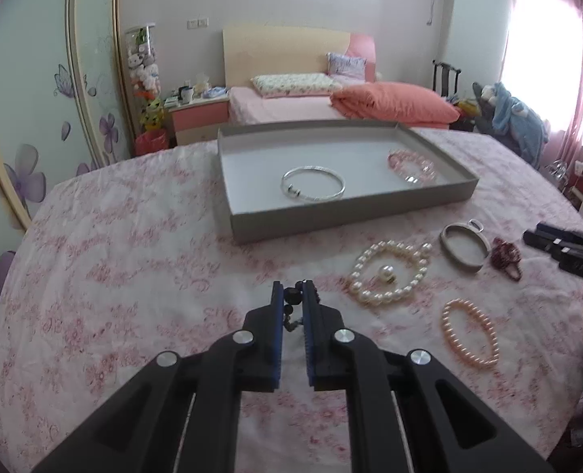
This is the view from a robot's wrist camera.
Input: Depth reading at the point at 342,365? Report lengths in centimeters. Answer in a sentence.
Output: That's 6.6 cm.
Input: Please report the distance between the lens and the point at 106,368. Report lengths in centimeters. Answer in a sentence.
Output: I'd estimate 12.4 cm.
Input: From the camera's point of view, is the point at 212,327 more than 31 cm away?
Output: nope
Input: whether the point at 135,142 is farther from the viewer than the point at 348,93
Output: yep
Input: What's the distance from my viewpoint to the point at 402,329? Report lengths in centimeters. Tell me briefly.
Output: Approximately 16.3 cm.
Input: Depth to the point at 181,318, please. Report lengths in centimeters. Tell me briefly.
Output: Approximately 16.4 cm.
